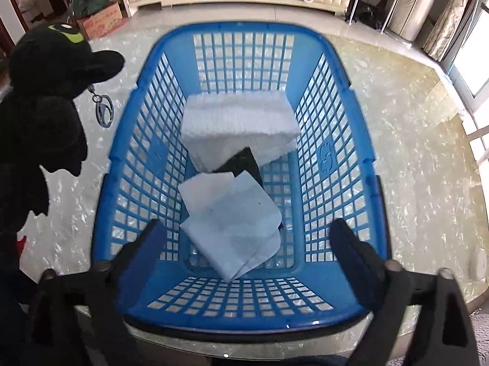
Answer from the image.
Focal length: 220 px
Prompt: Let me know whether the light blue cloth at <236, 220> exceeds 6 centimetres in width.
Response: Yep.

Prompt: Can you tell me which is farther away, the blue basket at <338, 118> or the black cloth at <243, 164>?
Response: The black cloth.

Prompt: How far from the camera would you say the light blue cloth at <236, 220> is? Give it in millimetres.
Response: 191 millimetres.

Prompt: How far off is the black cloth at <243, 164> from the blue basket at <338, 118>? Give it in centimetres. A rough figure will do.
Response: 11 centimetres.

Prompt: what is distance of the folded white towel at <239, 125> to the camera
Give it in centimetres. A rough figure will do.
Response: 22 centimetres.

